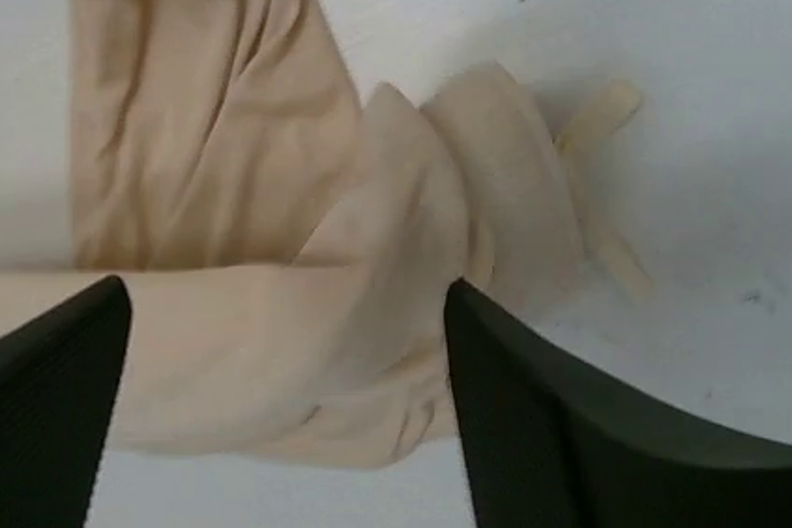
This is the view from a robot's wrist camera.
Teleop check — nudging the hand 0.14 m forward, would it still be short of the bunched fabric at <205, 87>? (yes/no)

yes

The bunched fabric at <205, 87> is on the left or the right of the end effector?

Relative to my fingers, the bunched fabric at <205, 87> is on my left.

